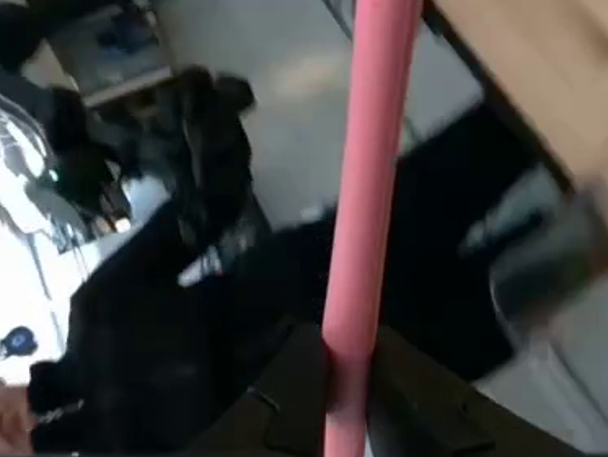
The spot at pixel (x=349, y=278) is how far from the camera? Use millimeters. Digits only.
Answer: 82
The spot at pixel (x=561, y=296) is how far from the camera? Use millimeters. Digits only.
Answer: 310
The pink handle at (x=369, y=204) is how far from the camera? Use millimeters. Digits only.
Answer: 79
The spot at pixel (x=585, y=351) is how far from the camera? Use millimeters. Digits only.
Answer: 300
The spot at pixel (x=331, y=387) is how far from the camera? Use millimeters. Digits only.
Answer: 87
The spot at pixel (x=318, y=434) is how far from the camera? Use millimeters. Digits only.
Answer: 63
